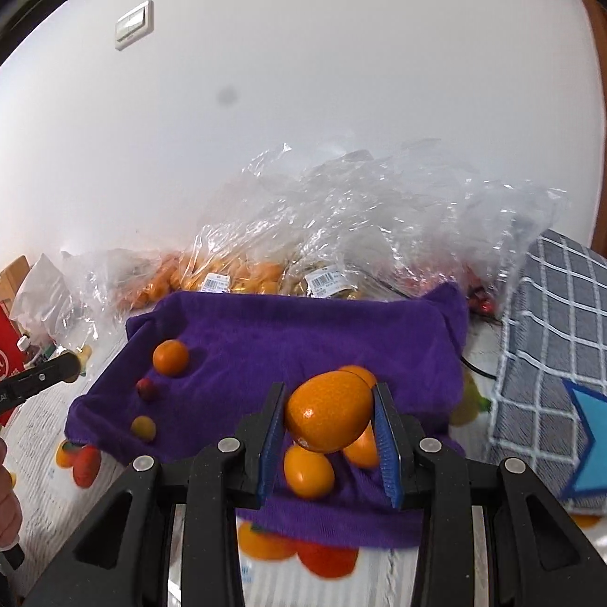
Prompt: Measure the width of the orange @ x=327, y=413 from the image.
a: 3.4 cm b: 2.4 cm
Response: a

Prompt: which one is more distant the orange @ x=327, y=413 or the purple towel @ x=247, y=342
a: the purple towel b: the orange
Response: a

